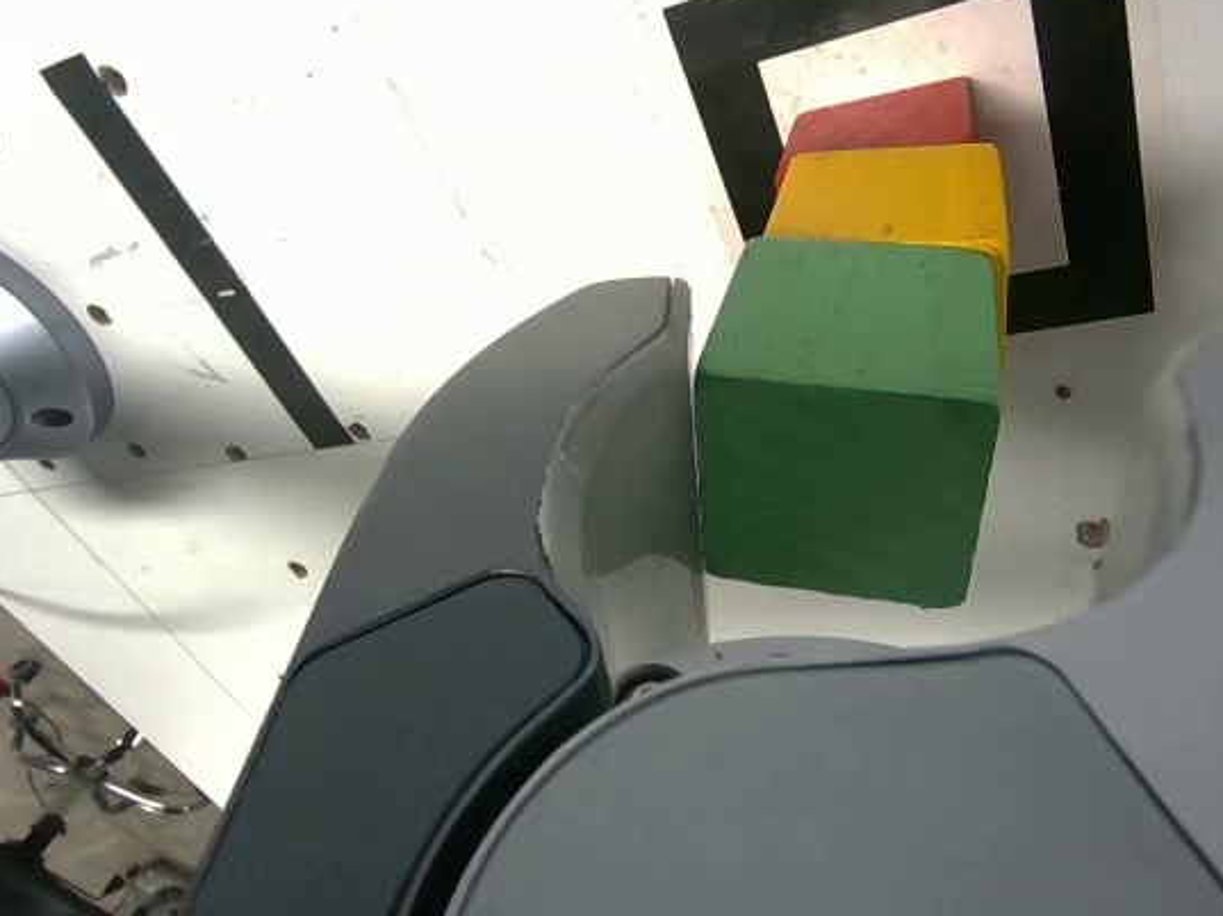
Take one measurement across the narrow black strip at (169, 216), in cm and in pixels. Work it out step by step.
Actual size ~ 14.8 cm
Edges: (61, 63), (332, 446)
Size in the image = sqrt((332 - 61)**2 + (446 - 63)**2) = 469 px
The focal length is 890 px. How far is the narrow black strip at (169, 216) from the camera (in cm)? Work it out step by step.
Distance = focal length * actual size / size in the image = 890 * 14.8 / 469 = 28.1 cm
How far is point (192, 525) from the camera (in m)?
0.39
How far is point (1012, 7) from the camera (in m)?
0.19
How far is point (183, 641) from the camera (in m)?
0.46
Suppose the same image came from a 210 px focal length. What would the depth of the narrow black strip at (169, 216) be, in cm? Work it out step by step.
Distance = focal length * actual size / size in the image = 210 * 14.8 / 469 = 6.6 cm
